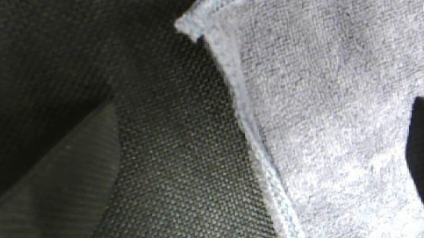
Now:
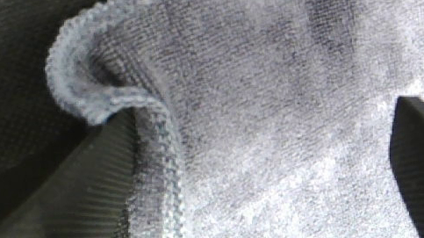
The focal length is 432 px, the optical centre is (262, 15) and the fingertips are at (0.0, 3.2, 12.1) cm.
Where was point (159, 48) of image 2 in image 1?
[322, 8]
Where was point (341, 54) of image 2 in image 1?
out of view
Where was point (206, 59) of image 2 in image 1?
[357, 21]
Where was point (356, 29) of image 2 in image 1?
out of view
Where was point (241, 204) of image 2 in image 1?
[373, 155]
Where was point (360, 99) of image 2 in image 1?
out of view
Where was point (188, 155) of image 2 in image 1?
[338, 104]
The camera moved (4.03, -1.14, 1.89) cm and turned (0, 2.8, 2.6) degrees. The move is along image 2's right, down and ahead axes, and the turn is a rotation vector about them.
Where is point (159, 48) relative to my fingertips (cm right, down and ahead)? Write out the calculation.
Match in image 1: (322, 8)
Lens distortion: small
With the camera's turn undone = (322, 8) rotated by (0, -2.8, -2.6) degrees = (300, 6)
Disparity in x = 300 - 159 = 141 px
Pixels from centre = 300 - 262 = 38 px
Depth = (focal length * move right - pixels from centre * move ahead) / disparity = (432 * 4.03 - 38 * 1.89) / 141 = (1740.96 - 71.82) / 141 = 1669.14 / 141 = 11.8 cm
Right of the camera = (x - centre x) * depth / focal length = (159 - 262) * 11.8 / 432 = -2.8 cm
Down from the camera = (y - centre y) * depth / focal length = (48 - 15) * 11.8 / 432 = 0.9 cm
Offset = (right, down, depth) - fingertips = (-2.8, 0.9, 11.8) - (0.0, 3.2, 12.1) = (-2.8, -2.3, -0.3) cm
Would closing now pinch that exact spot? no
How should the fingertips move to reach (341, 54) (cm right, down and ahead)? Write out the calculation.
Match in image 1: out of view, so can't triangulate
Estimated depth: about 14.2 cm
Right of the camera = (x - centre x) * depth / focal length = (341 - 262) * 14.2 / 432 = 2.6 cm
Down from the camera = (y - centre y) * depth / focal length = (54 - 15) * 14.2 / 432 = 1.3 cm
Offset = (right, down, depth) - fingertips = (2.6, 1.3, 14.2) - (0.0, 3.2, 12.1) = (2.6, -1.9, 2.1) cm
Would closing now pinch that exact spot? no
